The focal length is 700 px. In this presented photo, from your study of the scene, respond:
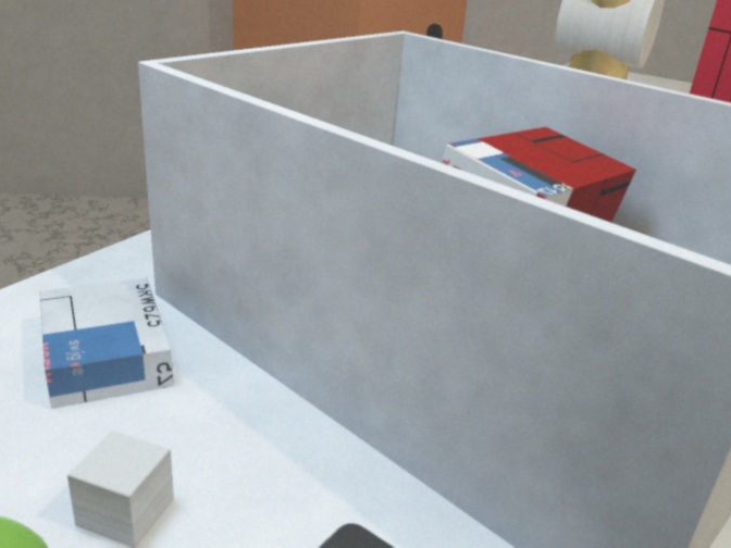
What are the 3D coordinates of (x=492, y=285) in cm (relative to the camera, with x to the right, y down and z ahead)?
(5.4, 0.5, 30.2)

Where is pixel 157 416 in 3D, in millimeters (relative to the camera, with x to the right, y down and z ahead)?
(-120, 82, 402)

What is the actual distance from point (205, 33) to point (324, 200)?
8.142ft

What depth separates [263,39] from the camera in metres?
2.276

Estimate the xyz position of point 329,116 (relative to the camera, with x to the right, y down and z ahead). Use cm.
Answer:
(-3.0, -12.9, 57.5)

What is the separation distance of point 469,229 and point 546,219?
0.123 ft

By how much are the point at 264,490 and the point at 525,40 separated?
8.668 ft

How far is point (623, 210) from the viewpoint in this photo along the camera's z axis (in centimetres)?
51.9

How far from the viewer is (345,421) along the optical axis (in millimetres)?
405

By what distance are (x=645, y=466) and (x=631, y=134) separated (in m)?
0.291

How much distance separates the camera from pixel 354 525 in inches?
12.97

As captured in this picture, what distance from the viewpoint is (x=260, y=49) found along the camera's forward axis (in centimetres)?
50.2

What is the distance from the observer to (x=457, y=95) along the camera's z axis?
23.11 inches

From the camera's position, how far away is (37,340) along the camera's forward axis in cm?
45.8

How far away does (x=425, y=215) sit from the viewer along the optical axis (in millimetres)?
316

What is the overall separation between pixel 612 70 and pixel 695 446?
716 mm

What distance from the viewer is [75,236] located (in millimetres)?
2554

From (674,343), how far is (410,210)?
0.124 m
